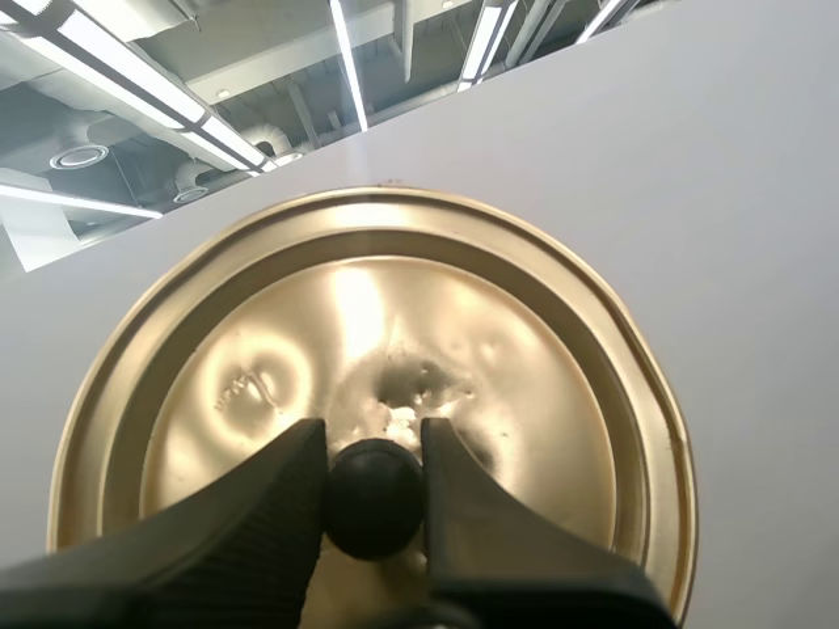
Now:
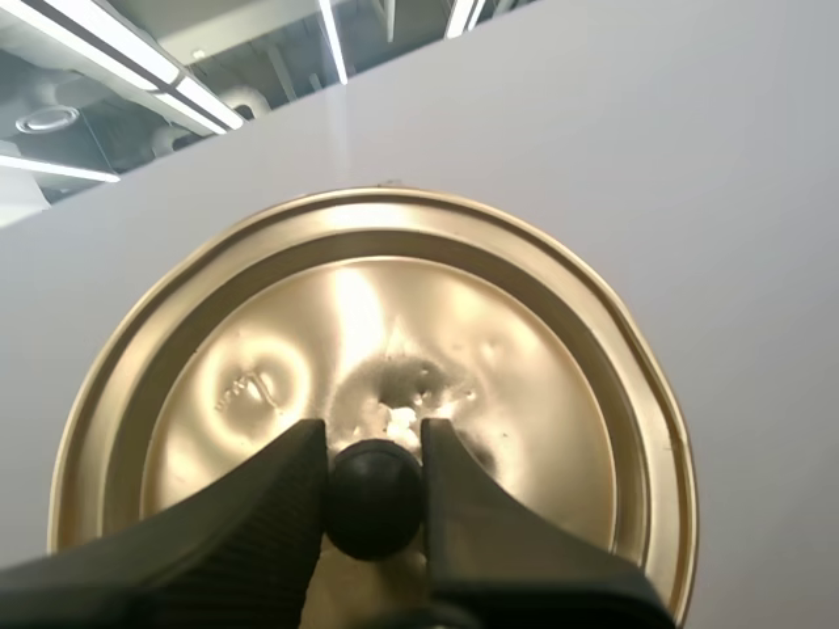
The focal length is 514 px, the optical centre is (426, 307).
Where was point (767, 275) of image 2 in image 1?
[802, 355]
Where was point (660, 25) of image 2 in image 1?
[683, 114]
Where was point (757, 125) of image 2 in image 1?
[783, 206]
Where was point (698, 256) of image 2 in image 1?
[730, 334]
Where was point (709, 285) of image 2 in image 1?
[743, 363]
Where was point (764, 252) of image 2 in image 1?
[798, 331]
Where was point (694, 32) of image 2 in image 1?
[716, 120]
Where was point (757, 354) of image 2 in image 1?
[796, 435]
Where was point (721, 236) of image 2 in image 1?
[753, 315]
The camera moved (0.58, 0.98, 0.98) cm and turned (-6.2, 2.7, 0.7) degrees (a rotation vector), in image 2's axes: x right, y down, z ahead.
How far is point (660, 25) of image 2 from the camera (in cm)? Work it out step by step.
Same point in image 1: (683, 114)
Lens distortion: small
With the camera's turn undone = (683, 114) rotated by (6.2, -2.7, -0.7) degrees = (662, 50)
Parallax in y = 50 - 25 = 25 px
Pixels from centre = 50 - 307 = -257 px
Depth = (focal length * move down - pixels from centre * move ahead) / parallax = (514 * 0.98 - (-257) * 0.98) / 25 = (503.72 - (-251.86)) / 25 = 755.58 / 25 = 30.2 cm
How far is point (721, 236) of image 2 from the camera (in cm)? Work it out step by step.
Same point in image 1: (753, 315)
Lens distortion: small
With the camera's turn undone = (753, 315) rotated by (6.2, -2.7, -0.7) degrees = (721, 256)
Parallax in y = 256 - 236 = 20 px
Pixels from centre = 256 - 307 = -51 px
Depth = (focal length * move down - pixels from centre * move ahead) / parallax = (514 * 0.98 - (-51) * 0.98) / 20 = (503.72 - (-49.98)) / 20 = 553.7 / 20 = 27.7 cm
